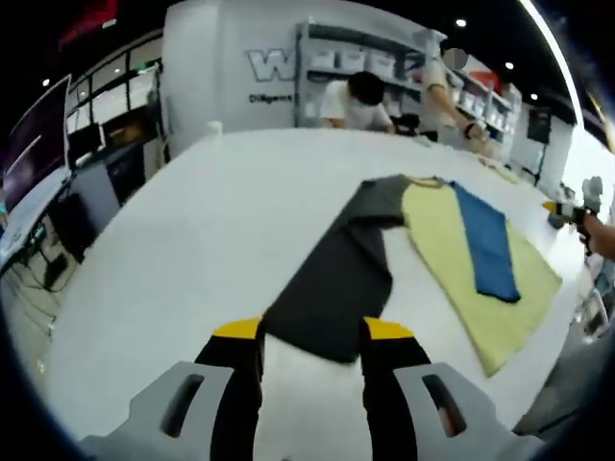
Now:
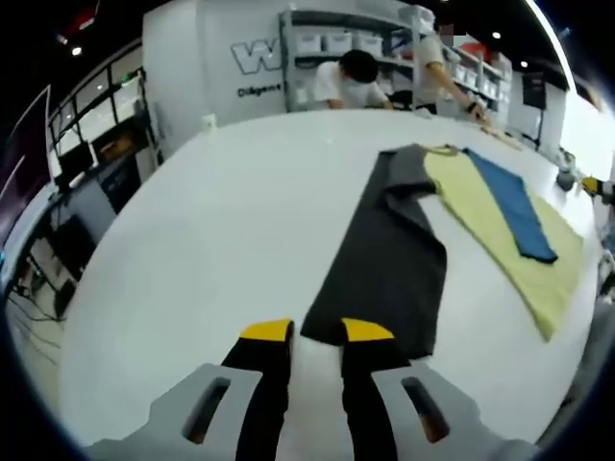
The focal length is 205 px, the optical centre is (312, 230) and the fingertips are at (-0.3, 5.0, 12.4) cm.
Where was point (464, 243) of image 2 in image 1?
[418, 276]
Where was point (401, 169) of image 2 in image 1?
[375, 200]
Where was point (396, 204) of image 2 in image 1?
[359, 233]
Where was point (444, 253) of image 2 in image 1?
[390, 284]
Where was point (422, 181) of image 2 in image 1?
[390, 214]
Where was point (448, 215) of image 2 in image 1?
[409, 248]
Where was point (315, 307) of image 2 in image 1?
[268, 316]
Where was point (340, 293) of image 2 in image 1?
[292, 306]
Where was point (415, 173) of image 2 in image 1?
[388, 205]
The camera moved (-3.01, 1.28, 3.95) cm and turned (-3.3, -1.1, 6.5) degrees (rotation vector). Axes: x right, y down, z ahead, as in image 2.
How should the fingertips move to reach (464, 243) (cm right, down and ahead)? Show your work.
Same point in image 1: (418, 276)
Lens distortion: too large to triangulate
Depth by eye: about 17.1 cm
Right of the camera: about 16.0 cm
Down from the camera: about 1.3 cm
From the fingertips = (right, down, depth) - fingertips = (16.0, 1.3, 17.1) - (-0.3, 5.0, 12.4) = (16.3, -3.7, 4.7) cm
If I closed now, would that point be between the fingertips? no
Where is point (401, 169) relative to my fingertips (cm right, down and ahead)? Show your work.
Same point in image 1: (375, 200)
Lens distortion: too large to triangulate
Depth by eye: about 27.6 cm
Right of the camera: about 13.3 cm
Down from the camera: about -9.2 cm
From the fingertips = (right, down, depth) - fingertips = (13.3, -9.2, 27.6) - (-0.3, 5.0, 12.4) = (13.6, -14.2, 15.2) cm
If I closed now, would that point be between the fingertips? no
